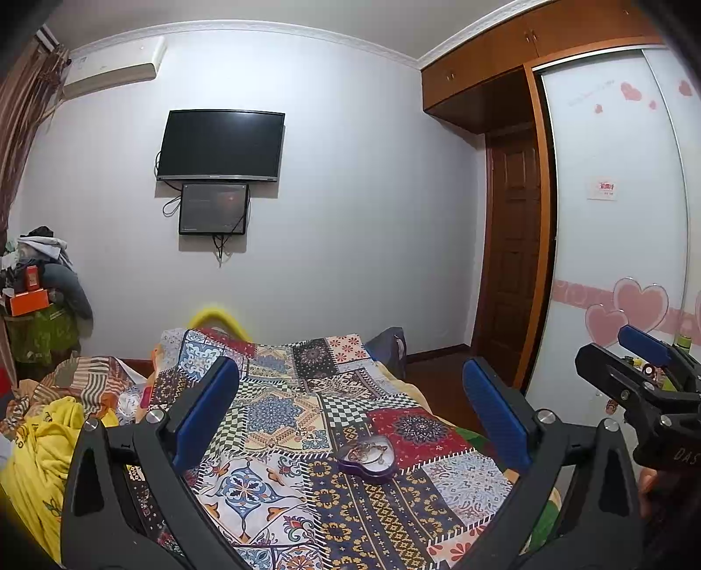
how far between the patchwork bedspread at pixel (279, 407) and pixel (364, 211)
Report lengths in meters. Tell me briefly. Just about 1.42 meters.
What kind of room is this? A bedroom
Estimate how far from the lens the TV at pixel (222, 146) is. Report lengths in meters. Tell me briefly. It's 1.24 meters away.
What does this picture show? A bedroom seen from a gripper camera, with a small purple heart-shaped container on a patchwork-patterned bed cover, screens on the far wall and a wardrobe with pink hearts on the right.
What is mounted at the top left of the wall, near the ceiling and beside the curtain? A white air conditioner
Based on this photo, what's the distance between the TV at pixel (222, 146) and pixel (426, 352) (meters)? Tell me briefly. Somewhere around 2.12 meters.
